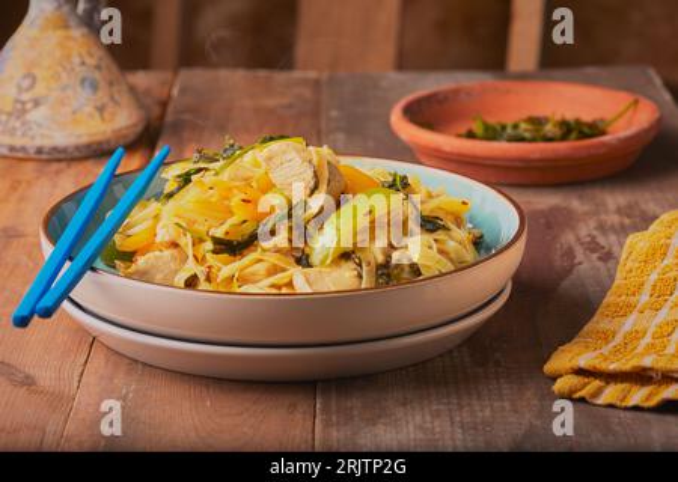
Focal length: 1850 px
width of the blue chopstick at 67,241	0.008 metres.
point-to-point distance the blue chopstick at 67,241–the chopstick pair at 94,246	0.026 metres.
